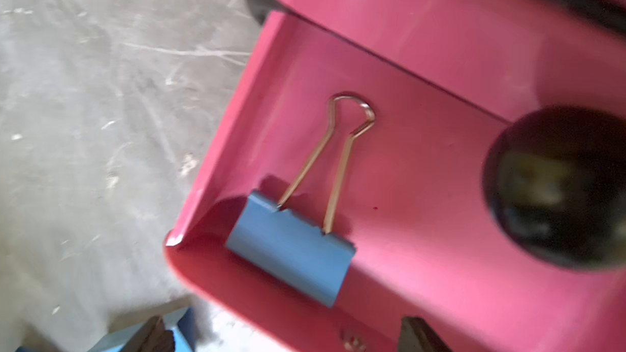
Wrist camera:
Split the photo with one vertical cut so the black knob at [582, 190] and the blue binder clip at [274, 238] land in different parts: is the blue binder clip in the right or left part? left
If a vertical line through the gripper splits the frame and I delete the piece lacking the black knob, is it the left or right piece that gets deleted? left
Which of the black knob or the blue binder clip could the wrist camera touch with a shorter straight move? the black knob
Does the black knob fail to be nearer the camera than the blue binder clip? no
